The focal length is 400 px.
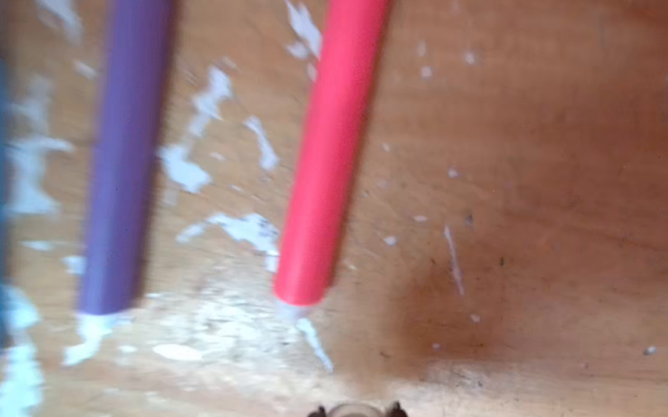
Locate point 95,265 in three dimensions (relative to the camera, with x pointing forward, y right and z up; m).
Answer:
(0.124, -0.070, -0.016)

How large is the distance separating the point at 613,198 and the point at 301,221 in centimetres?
9.0

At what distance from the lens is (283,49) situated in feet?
0.390

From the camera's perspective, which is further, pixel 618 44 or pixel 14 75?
pixel 14 75

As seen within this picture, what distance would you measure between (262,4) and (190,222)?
0.066 metres

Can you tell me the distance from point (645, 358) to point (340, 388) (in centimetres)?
9.4

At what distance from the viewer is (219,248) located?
5.16 inches

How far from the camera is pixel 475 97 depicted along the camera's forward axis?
113mm

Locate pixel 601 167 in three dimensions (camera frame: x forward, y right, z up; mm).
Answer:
(110, 77, 11)

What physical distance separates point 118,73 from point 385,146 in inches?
3.04

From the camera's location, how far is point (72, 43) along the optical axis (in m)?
0.128

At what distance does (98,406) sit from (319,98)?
12.7 centimetres

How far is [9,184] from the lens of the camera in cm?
13.9

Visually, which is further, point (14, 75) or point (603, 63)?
point (14, 75)

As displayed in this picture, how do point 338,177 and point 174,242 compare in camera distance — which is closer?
point 338,177

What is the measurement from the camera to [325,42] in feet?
0.350

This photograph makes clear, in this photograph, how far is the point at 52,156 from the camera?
13.5 centimetres

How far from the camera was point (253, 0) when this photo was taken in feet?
0.388

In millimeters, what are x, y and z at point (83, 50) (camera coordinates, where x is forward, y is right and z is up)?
(128, -77, 46)

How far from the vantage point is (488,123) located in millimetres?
113

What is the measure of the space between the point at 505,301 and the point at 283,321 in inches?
2.75
